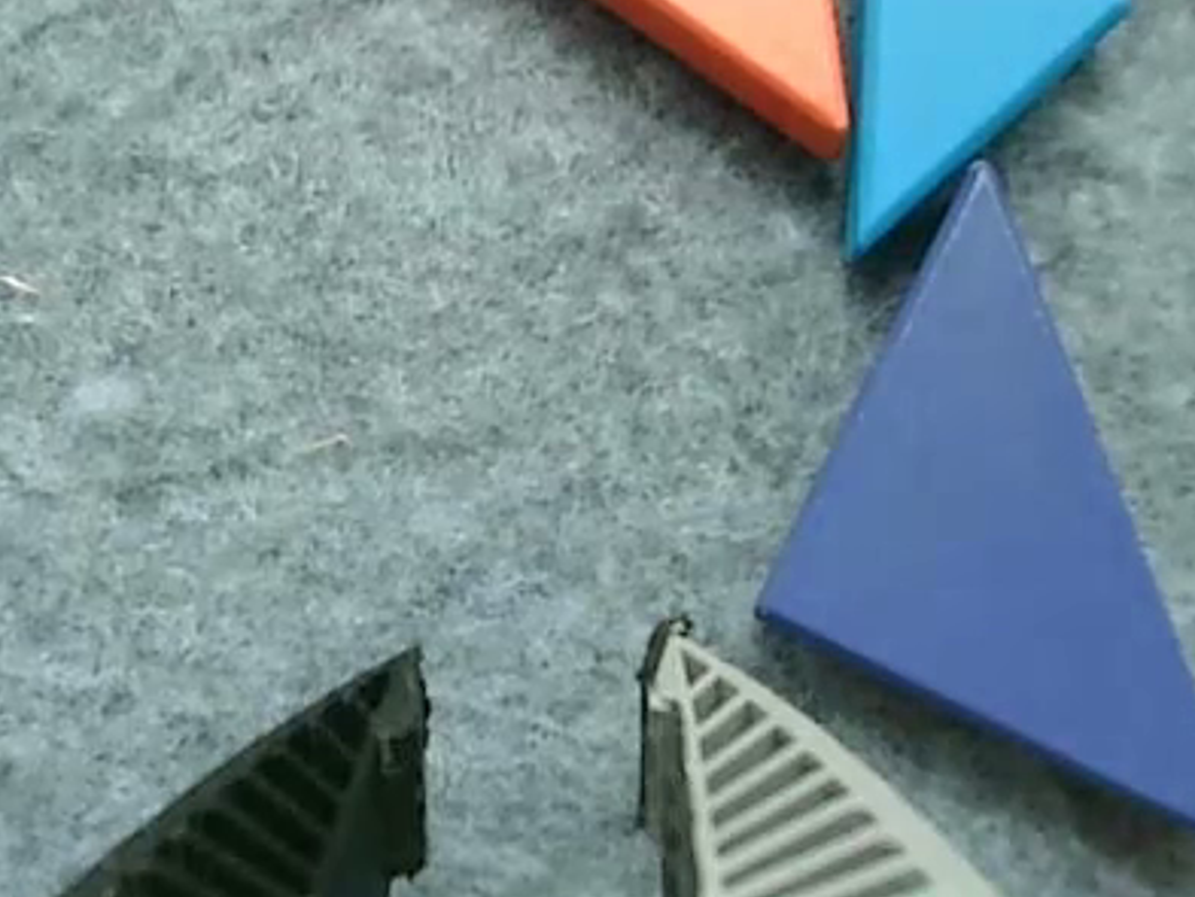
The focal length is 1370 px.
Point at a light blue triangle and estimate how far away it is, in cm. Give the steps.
Position in the image: (980, 7)
Edges: (862, 10), (1120, 20)
Span in the image = √((1120 − 862)² + (20 − 10)²) = 258 px
Real span ≈ 2.3 cm
Depth = focal length × real span ÷ span in the image = 1370 × 2.3 ÷ 258 = 12.2 cm
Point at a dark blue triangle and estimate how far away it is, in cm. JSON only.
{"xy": [962, 554], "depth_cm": 12.4}
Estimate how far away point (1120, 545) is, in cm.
12.2
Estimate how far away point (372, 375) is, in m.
0.143
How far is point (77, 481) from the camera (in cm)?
14.6
